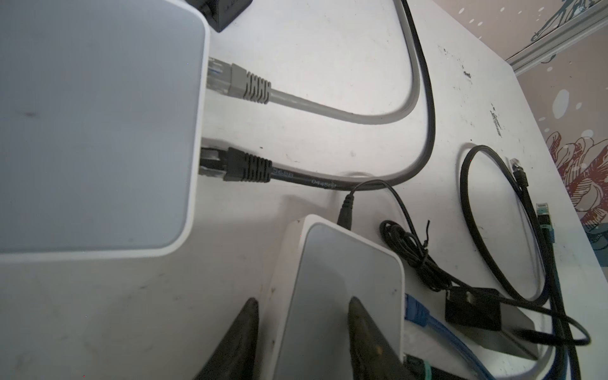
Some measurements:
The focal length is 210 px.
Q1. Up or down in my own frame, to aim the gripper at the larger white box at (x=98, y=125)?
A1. Up.

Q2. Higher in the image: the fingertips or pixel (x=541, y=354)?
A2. The fingertips.

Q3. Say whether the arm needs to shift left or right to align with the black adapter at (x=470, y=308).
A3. Right.

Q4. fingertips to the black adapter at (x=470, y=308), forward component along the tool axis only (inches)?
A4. 1.3 in.

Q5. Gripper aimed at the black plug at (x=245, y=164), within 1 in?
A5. No.

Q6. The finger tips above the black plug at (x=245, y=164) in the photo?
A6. No.

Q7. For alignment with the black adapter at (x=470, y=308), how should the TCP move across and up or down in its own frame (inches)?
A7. Right by 4.6 in, down by 2.0 in.

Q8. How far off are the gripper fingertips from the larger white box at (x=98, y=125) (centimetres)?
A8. 9.9 cm.

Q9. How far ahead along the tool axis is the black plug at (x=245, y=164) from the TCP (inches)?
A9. 1.3 in.

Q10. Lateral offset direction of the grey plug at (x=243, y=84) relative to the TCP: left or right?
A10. Left.

